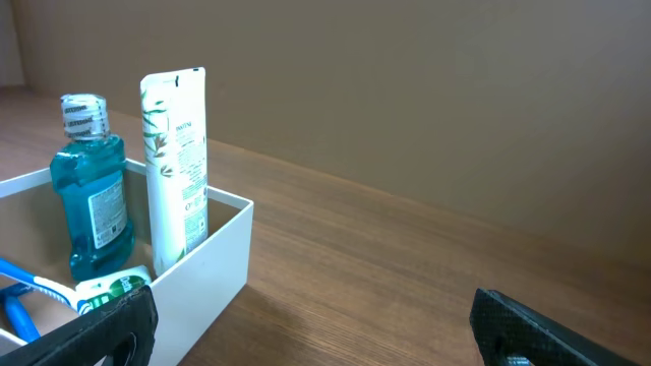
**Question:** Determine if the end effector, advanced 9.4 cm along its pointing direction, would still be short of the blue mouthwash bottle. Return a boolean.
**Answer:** true

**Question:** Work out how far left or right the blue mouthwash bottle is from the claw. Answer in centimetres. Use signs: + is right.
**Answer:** -19.3

